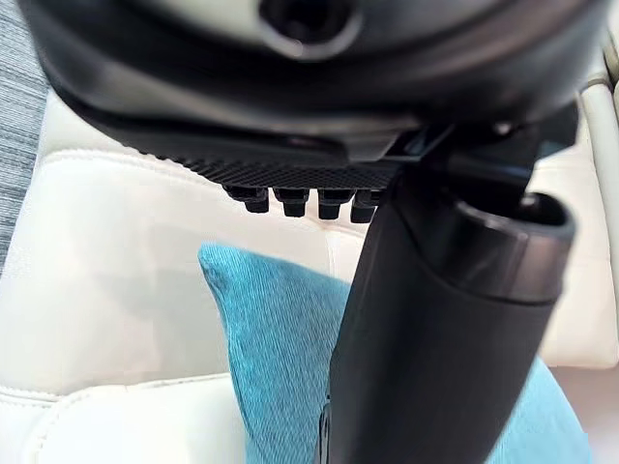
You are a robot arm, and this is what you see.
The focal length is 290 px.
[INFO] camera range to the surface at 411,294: 5 centimeters
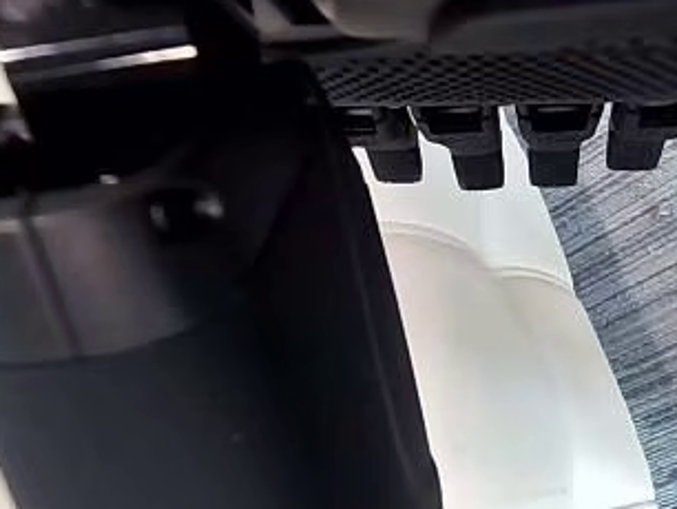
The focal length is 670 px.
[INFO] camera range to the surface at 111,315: 5 centimeters
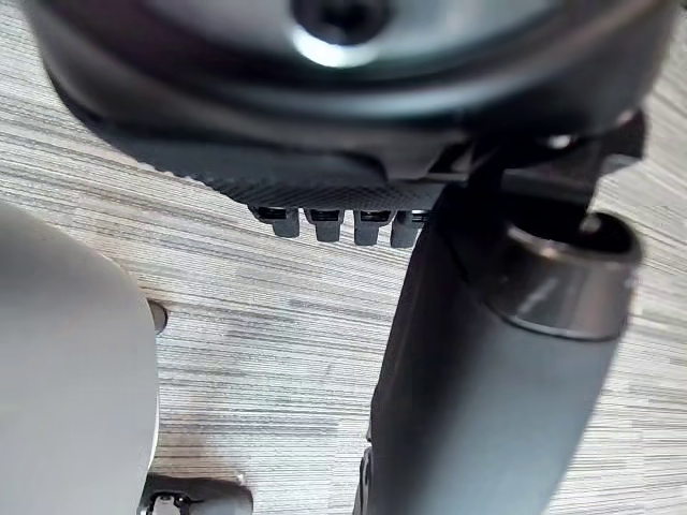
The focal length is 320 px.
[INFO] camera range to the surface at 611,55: 4 centimeters
